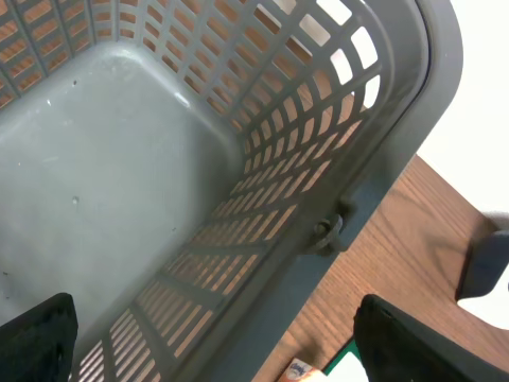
<question>fingertips to the basket located at 143,152, forward component along the gripper's pointing direction only (centimetres)?</question>
<answer>30.0 cm</answer>
<question>what's the side-to-side gap from the fingers to the basket located at 143,152
Give it in centimetres.</question>
<answer>8.0 cm to the left</answer>
